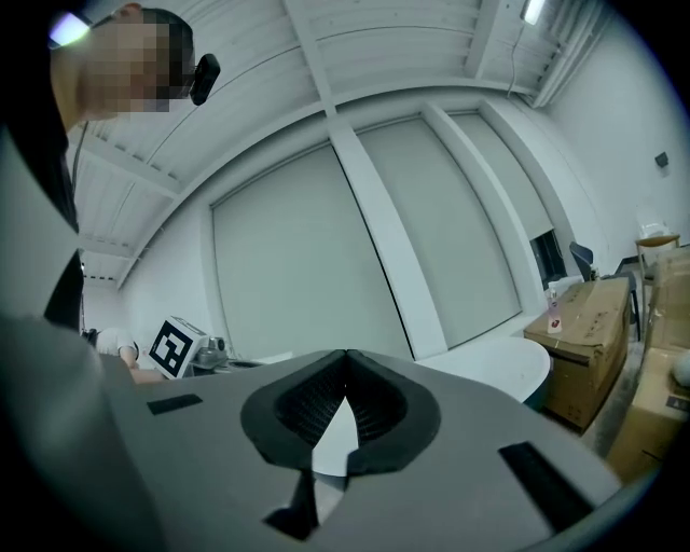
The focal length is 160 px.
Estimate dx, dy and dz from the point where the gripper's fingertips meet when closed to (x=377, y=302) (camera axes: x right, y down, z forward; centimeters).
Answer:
(26.9, 18.0, 112.3)

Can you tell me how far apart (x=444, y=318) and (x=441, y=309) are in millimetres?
76

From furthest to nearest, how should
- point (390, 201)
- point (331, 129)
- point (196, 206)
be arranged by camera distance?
point (196, 206) → point (331, 129) → point (390, 201)

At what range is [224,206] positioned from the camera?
162.3 cm

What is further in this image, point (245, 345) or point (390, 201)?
point (245, 345)

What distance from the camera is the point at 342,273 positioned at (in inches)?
51.16

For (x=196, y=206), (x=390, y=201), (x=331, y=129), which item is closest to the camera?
(x=390, y=201)

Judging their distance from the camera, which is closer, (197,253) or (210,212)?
(197,253)

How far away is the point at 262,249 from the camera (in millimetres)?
1452

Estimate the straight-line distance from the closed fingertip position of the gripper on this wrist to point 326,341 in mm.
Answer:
1270

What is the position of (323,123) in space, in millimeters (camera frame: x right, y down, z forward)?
(-197, -1470, 1272)

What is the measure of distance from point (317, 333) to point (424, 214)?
4.372 ft

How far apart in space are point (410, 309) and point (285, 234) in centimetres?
121.4

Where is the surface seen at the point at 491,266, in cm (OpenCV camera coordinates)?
(123.4, -4.6, 109.5)

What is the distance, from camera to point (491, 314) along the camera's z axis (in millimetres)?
1061

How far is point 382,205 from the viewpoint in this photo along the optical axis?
3.689ft

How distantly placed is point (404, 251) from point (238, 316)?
161.1 cm

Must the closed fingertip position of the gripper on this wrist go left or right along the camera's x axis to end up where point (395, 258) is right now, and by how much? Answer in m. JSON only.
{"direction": "right", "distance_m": 0.353}

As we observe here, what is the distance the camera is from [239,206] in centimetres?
157.2

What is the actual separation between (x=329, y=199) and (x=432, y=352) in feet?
4.799

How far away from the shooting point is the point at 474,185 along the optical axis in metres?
1.143

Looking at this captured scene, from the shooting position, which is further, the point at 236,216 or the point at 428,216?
the point at 236,216

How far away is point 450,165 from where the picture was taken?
4.034 ft

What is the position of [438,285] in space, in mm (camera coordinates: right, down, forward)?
(739, 101, 1172)

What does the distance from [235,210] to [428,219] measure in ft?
6.463

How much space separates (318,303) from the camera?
4.286ft

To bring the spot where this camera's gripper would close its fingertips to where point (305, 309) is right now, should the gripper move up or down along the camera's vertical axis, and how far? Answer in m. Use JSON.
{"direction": "down", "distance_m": 0.261}
